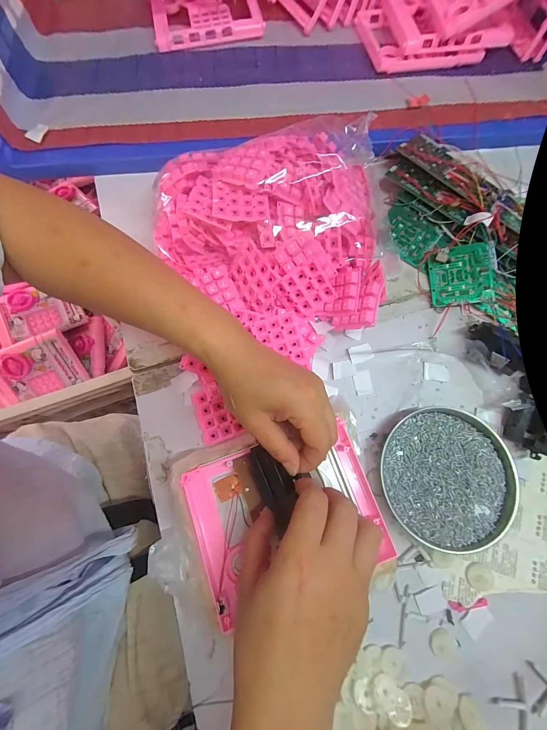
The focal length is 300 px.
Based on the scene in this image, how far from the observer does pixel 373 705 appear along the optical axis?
0.260 metres

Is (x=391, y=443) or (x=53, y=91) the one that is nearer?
(x=391, y=443)

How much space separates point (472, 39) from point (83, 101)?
567 mm

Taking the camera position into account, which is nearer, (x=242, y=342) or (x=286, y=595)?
(x=286, y=595)

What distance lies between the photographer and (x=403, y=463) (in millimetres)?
323

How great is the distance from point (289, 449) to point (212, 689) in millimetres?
234

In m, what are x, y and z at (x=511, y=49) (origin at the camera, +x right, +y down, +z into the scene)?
(0.361, -0.478, 0.457)

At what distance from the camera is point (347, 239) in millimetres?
330

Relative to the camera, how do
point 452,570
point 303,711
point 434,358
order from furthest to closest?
point 434,358 > point 452,570 > point 303,711

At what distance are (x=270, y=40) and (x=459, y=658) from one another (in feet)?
2.708

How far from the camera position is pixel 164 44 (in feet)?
1.491

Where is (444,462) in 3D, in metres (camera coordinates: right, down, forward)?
(0.181, 0.104, 0.320)

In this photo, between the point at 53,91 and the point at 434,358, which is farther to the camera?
the point at 53,91

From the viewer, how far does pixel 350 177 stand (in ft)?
1.063

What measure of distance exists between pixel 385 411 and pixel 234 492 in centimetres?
18.7

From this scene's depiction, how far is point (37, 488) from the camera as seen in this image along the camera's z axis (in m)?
0.234

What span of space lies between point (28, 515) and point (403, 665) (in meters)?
0.344

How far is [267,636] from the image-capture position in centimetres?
16.7

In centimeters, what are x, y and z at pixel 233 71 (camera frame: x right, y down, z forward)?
(-5.9, -43.0, 44.2)

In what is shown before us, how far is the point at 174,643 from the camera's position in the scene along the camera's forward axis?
1.073 feet

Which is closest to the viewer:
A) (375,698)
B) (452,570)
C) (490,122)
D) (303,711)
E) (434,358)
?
(303,711)

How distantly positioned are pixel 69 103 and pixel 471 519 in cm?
71.9

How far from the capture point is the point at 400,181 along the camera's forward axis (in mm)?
394
